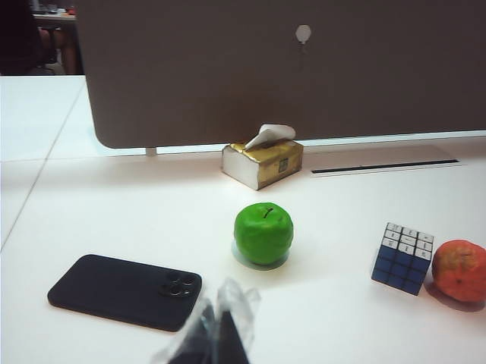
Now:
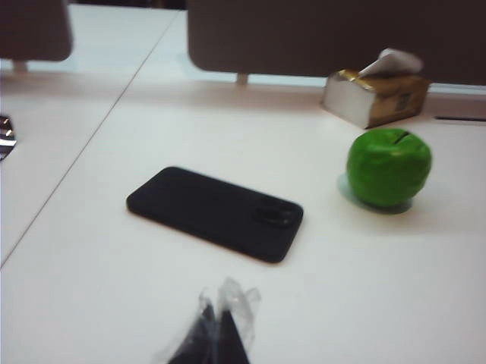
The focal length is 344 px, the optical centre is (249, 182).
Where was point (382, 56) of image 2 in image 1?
[261, 131]
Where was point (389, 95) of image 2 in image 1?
[271, 162]
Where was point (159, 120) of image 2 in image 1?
[73, 205]
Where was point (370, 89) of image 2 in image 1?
[255, 160]
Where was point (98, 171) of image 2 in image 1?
[18, 268]
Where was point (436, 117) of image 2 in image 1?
[312, 171]
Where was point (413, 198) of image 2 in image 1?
[286, 253]
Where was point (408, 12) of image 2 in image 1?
[281, 90]
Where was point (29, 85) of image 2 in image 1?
out of view
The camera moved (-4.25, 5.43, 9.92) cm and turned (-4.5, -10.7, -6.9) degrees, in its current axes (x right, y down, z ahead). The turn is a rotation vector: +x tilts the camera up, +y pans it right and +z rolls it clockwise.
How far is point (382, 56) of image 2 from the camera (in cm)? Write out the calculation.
Match in image 1: (261, 131)
Lens distortion: small
Corrected for the turn = (261, 131) rotated by (4.5, 10.7, 6.9) degrees = (335, 107)
Disparity in y = 107 - 56 = 51 px
Pixels from centre = 107 - 182 = -75 px
Depth = (focal length * move down - pixels from centre * move ahead) / disparity = (344 * 5.43 - (-75) * 9.92) / 51 = (1867.92 - (-744)) / 51 = 2611.92 / 51 = 51.2 cm
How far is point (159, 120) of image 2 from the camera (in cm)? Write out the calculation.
Match in image 1: (73, 205)
Lens distortion: small
Corrected for the turn = (73, 205) rotated by (4.5, 10.7, 6.9) degrees = (148, 161)
Disparity in y = 161 - 120 = 41 px
Pixels from centre = 161 - 182 = -21 px
Depth = (focal length * move down - pixels from centre * move ahead) / disparity = (344 * 5.43 - (-21) * 9.92) / 41 = (1867.92 - (-208.32)) / 41 = 2076.24 / 41 = 50.6 cm
